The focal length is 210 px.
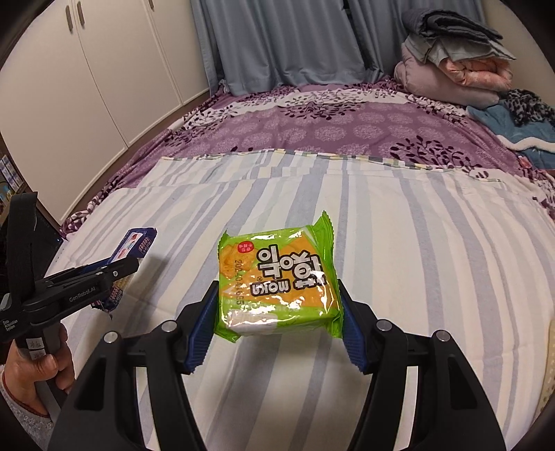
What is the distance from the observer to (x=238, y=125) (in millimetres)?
759

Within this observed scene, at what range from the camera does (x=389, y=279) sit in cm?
18.2

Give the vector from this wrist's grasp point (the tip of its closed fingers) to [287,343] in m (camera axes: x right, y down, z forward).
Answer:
(0.008, 0.061, 0.032)

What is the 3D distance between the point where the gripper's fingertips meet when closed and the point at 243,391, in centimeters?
10.3

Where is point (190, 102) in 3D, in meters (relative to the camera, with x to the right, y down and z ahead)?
(-0.504, -0.734, 1.016)

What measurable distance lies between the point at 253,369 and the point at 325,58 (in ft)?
4.39

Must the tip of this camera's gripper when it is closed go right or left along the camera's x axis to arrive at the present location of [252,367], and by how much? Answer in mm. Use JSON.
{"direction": "left", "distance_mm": 22}

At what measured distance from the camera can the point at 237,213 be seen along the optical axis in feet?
1.03

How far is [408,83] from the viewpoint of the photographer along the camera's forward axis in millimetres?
725

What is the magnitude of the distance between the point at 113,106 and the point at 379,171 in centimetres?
99.1

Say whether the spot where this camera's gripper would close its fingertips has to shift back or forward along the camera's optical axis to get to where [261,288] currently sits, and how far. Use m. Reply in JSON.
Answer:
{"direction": "back", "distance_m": 0.024}

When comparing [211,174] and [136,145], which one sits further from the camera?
[136,145]

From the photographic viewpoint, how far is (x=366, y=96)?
0.77 meters

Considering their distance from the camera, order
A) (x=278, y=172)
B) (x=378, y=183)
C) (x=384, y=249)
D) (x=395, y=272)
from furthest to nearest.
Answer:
1. (x=278, y=172)
2. (x=378, y=183)
3. (x=384, y=249)
4. (x=395, y=272)

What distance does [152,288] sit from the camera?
23.2 cm

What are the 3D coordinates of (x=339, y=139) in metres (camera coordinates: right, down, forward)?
(0.176, -0.250, 0.542)

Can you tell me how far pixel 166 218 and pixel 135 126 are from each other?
73.1 centimetres

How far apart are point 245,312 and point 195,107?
1.31m

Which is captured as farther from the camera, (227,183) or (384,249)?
(227,183)

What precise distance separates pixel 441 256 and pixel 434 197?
0.383 ft

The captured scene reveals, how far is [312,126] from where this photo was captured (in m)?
0.62

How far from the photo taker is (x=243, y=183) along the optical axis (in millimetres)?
380

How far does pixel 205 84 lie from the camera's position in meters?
1.08

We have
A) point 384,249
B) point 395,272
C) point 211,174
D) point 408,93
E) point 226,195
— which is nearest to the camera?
point 395,272

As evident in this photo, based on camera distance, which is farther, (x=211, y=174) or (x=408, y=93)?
(x=408, y=93)

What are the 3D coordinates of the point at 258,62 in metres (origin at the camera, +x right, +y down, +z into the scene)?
(-0.107, -0.968, 0.966)

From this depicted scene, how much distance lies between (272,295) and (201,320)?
0.124ft
